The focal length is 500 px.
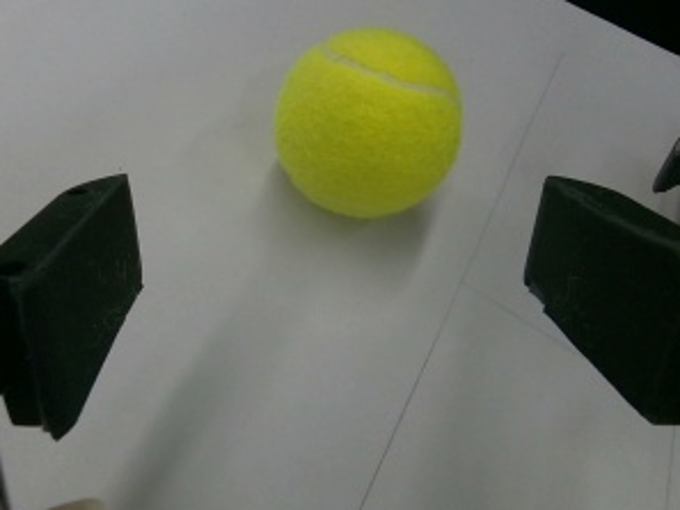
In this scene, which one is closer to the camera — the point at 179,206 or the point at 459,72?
the point at 179,206

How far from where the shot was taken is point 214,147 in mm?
201

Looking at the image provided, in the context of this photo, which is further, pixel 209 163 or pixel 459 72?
pixel 459 72

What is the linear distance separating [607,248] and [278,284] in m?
0.114

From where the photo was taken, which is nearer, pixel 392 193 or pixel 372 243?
pixel 392 193

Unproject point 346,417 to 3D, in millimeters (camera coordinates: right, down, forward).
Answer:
(2, 52, 160)

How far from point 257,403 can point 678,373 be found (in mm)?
112

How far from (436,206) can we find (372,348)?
75 mm

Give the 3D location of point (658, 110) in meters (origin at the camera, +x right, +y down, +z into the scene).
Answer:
(0.185, -0.084, 0.302)

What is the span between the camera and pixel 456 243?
21.1cm

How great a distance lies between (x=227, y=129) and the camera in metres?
0.208

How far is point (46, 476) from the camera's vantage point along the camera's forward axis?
127mm

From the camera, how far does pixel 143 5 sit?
235 millimetres

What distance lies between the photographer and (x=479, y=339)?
19.0 centimetres

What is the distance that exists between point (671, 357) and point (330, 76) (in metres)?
0.116

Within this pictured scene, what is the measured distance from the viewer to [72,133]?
0.185 meters

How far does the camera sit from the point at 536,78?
0.288 meters

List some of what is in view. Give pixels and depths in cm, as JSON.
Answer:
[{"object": "ball", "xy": [367, 122], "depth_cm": 15.0}]
